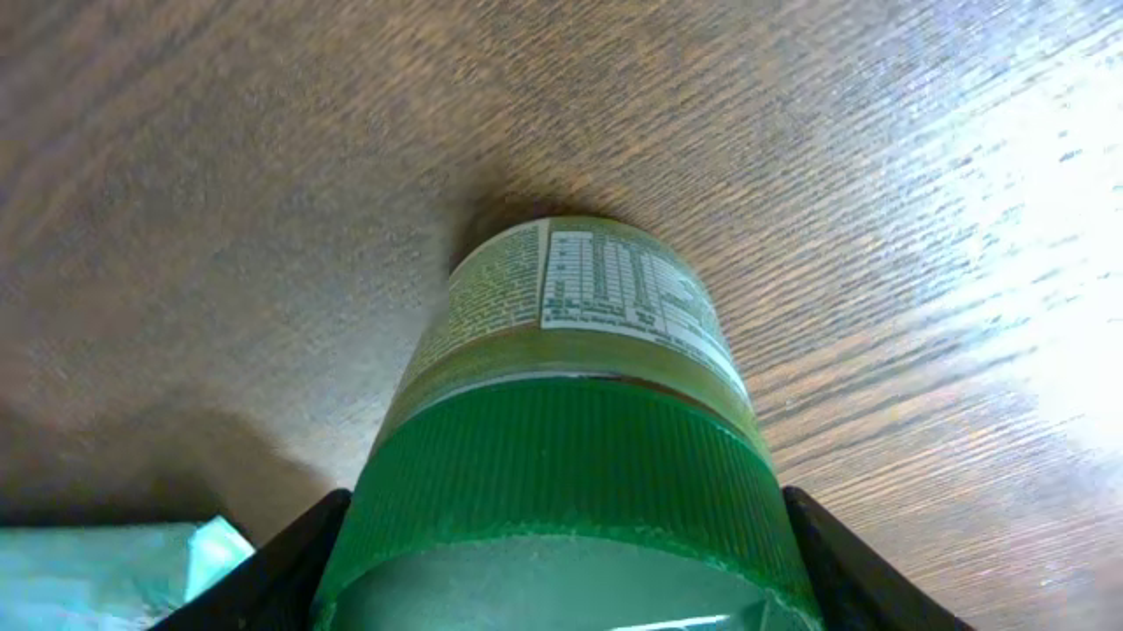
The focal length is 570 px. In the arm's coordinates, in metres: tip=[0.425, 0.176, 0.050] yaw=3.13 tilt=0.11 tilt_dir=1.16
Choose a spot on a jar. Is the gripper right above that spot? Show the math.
Jar: pixel (579, 316)
Spot straight below the gripper: (566, 340)
Offset right in the image ~ 0.003 m
Offset up in the image ~ 0.033 m
Image right, in the arm's axes = (cos(yaw), sin(yaw)) = (cos(3.13), sin(3.13)) = (-1.000, 0.012)
Image up, in the arm's axes = (-sin(yaw), cos(yaw)) = (-0.012, -1.000)
Move = offset right * image right + offset up * image up = 0.003 * (-1.000, 0.012) + 0.033 * (-0.012, -1.000) = (-0.003, -0.033) m
Goal = tip + move = (0.425, 0.176) + (-0.003, -0.033) = (0.422, 0.143) m
Length of the move = sqrt((-0.003)**2 + (-0.033)**2) = 0.033 m
Lined up (within 0.02 m)? 0.033 >= 0.02, so no
